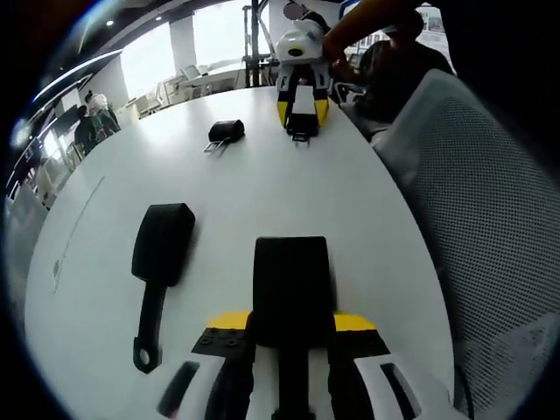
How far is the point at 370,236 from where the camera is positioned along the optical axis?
0.167 meters

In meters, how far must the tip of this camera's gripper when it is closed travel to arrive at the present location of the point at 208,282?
0.077

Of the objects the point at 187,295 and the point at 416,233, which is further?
the point at 416,233

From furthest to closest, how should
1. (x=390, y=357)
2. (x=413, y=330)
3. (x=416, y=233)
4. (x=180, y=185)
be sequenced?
(x=180, y=185) > (x=416, y=233) > (x=413, y=330) > (x=390, y=357)

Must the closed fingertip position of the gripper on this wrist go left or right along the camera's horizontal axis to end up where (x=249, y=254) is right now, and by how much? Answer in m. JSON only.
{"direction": "left", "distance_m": 0.038}

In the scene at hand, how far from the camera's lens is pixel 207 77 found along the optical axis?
1220 millimetres

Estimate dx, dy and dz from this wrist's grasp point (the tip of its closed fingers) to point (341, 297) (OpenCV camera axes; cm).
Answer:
(3.7, -0.1, 1.9)

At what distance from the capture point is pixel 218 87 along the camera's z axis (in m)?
1.702

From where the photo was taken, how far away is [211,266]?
14.9cm

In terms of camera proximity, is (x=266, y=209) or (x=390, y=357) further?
(x=266, y=209)

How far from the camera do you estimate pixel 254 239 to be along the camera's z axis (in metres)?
0.166

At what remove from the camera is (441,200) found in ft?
0.532

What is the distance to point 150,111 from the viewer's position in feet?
7.547

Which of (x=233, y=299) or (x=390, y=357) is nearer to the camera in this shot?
(x=390, y=357)

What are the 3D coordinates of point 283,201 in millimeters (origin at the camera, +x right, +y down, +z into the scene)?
(-6, -24, 193)

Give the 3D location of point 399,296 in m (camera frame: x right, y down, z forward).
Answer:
(0.094, 0.061, 0.131)

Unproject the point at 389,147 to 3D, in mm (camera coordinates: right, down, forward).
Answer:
(151, -117, 235)

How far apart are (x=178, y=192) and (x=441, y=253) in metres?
0.325

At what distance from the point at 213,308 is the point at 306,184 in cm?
16.0

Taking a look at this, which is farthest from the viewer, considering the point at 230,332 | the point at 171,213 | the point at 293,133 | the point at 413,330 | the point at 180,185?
the point at 293,133

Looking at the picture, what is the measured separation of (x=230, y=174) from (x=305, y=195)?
101mm

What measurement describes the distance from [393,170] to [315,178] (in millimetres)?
126

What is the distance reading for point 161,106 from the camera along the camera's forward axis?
2422 millimetres

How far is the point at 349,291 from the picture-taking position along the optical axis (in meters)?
0.137

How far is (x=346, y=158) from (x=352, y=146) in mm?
41

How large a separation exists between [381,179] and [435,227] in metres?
0.093

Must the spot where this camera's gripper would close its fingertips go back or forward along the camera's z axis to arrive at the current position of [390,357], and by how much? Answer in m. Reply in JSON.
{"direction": "back", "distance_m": 0.063}
